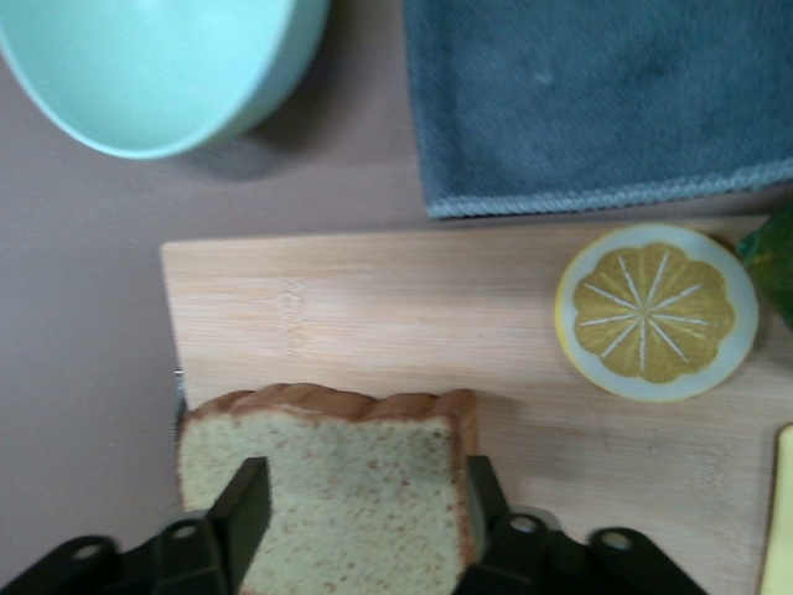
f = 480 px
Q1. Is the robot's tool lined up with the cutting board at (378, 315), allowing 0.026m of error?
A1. no

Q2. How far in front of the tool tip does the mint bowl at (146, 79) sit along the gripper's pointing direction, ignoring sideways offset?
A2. 0.051m from the fingertips.

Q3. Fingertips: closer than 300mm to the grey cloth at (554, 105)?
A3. yes

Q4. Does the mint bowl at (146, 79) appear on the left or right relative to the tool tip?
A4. The answer is left.

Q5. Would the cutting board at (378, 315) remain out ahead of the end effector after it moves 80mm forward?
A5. no

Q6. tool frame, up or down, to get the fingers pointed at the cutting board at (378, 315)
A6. The gripper should go up.

